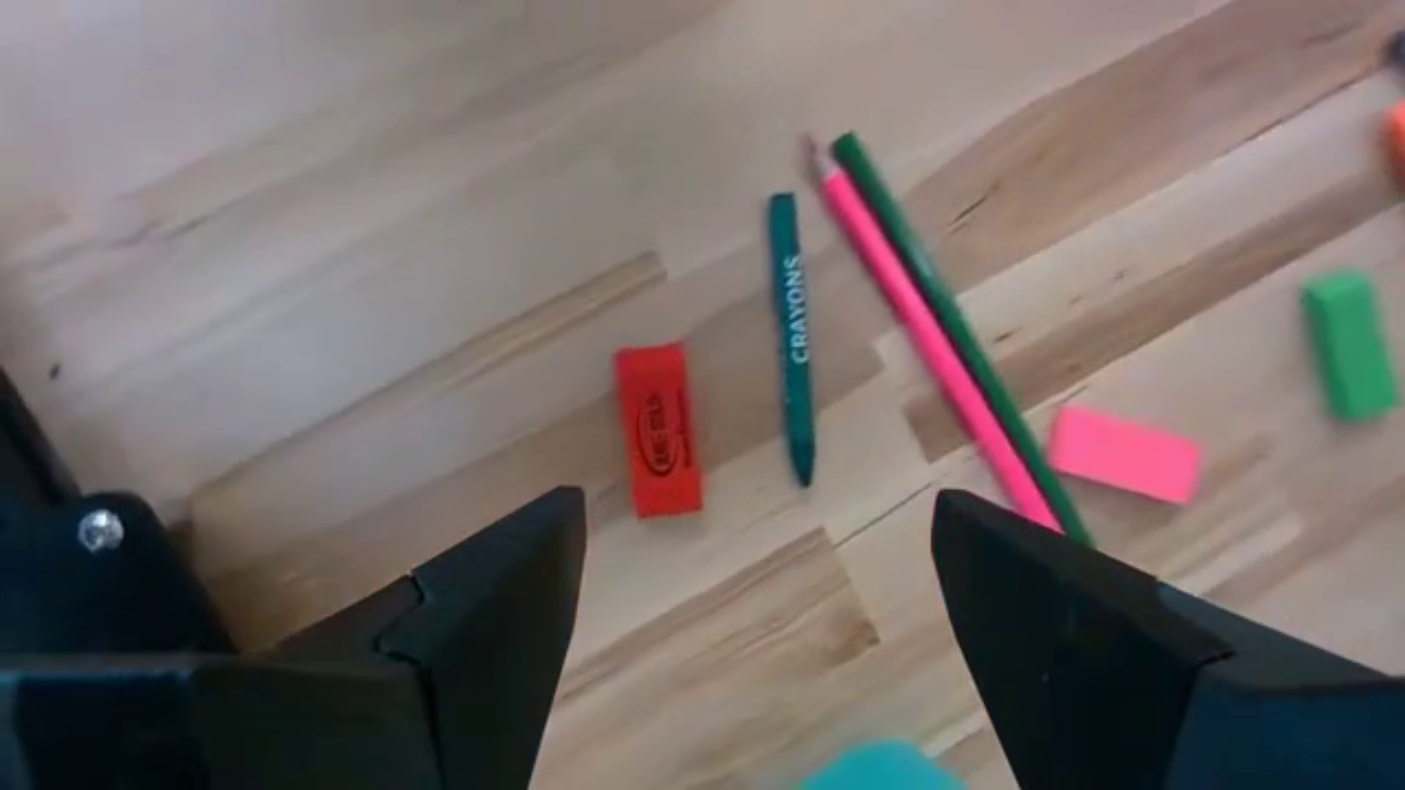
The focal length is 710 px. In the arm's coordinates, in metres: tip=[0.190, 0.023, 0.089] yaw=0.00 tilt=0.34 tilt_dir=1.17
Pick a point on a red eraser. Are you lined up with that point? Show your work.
Red eraser: pixel (655, 431)
Spot straight below the gripper: (695, 452)
Offset right in the image ≈ -0.012 m
Offset up in the image ≈ 0.007 m
Image right, in the arm's axes = (cos(yaw), sin(yaw)) = (cos(0.00), sin(0.00)) = (1.000, 0.000)
Image up, in the arm's axes = (-sin(yaw), cos(yaw)) = (0.000, 1.000)
Move = offset right · image right + offset up · image up = -0.012 · (1.000, 0.000) + 0.007 · (0.000, 1.000) = (-0.012, 0.007) m
New position = tip + move = (0.190, 0.023) + (-0.012, 0.007) = (0.178, 0.030) m
Distance to move = √((-0.012)² + 0.007²) = 0.014 m
Lined up (within 0.02 m)? 0.014 < 0.02, so yes
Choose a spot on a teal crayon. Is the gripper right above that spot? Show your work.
Teal crayon: pixel (793, 332)
Spot straight below the gripper: (695, 452)
Offset right in the image ≈ 0.030 m
Offset up in the image ≈ 0.036 m
Image right, in the arm's axes = (cos(yaw), sin(yaw)) = (cos(0.00), sin(0.00)) = (1.000, 0.000)
Image up, in the arm's axes = (-sin(yaw), cos(yaw)) = (0.000, 1.000)
Move = offset right · image right + offset up · image up = 0.030 · (1.000, 0.000) + 0.036 · (0.000, 1.000) = (0.030, 0.036) m
New position = tip + move = (0.190, 0.023) + (0.030, 0.036) = (0.220, 0.059) m
Distance to move = √(0.030² + 0.036²) = 0.047 m
Lined up (within 0.02 m)? 0.047 ≥ 0.02, so no
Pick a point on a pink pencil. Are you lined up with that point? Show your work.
Pink pencil: pixel (923, 350)
Spot straight below the gripper: (695, 452)
Offset right in the image ≈ 0.074 m
Offset up in the image ≈ 0.031 m
Image right, in the arm's axes = (cos(yaw), sin(yaw)) = (cos(0.00), sin(0.00)) = (1.000, 0.000)
Image up, in the arm's axes = (-sin(yaw), cos(yaw)) = (0.000, 1.000)
Move = offset right · image right + offset up · image up = 0.074 · (1.000, 0.000) + 0.031 · (0.000, 1.000) = (0.074, 0.031) m
New position = tip + move = (0.190, 0.023) + (0.074, 0.031) = (0.264, 0.054) m
Distance to move = √(0.074² + 0.031²) = 0.080 m
Lined up (within 0.02 m)? 0.080 ≥ 0.02, so no
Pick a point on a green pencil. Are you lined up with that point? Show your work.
Green pencil: pixel (980, 360)
Spot straight below the gripper: (695, 452)
Offset right in the image ≈ 0.092 m
Offset up in the image ≈ 0.028 m
Image right, in the arm's axes = (cos(yaw), sin(yaw)) = (cos(0.00), sin(0.00)) = (1.000, 0.000)
Image up, in the arm's axes = (-sin(yaw), cos(yaw)) = (0.000, 1.000)
Move = offset right · image right + offset up · image up = 0.092 · (1.000, 0.000) + 0.028 · (0.000, 1.000) = (0.092, 0.028) m
New position = tip + move = (0.190, 0.023) + (0.092, 0.028) = (0.282, 0.051) m
Distance to move = √(0.092² + 0.028²) = 0.096 m
Lined up (within 0.02 m)? 0.096 ≥ 0.02, so no
